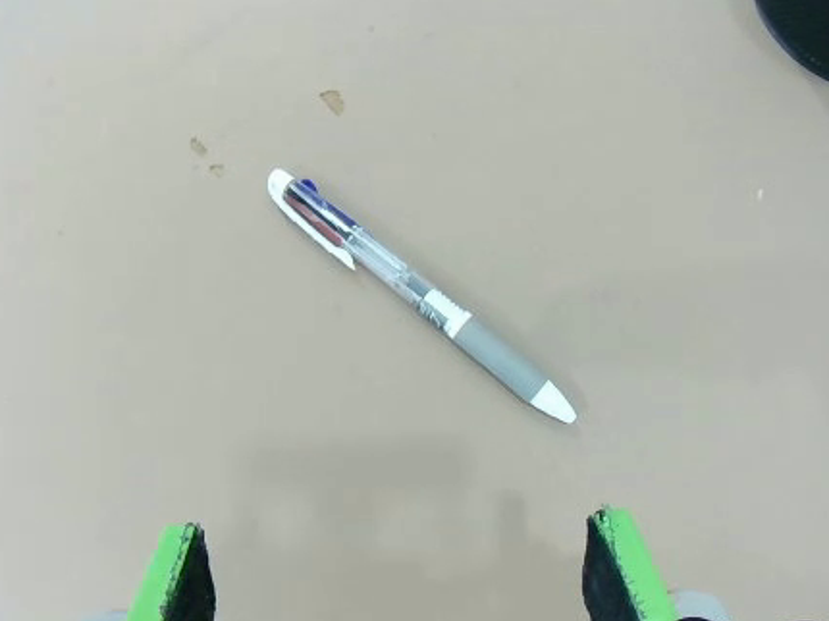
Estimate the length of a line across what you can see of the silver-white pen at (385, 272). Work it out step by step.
Actual span ≈ 14.2 cm
Edge pixels: (269, 176), (567, 423)
Span in the image = √((567 − 269)² + (423 − 176)²) = 387 px
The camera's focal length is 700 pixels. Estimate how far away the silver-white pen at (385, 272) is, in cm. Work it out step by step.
Distance from the camera = focal length × actual span ÷ span in the image = 700 × 14.2 ÷ 387 = 25.7 cm
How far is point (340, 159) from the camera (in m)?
0.26
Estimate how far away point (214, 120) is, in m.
0.27
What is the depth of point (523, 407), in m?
0.24
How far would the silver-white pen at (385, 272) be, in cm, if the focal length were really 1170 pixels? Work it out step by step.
Distance from the camera = focal length × actual span ÷ span in the image = 1170 × 14.2 ÷ 387 = 42.9 cm
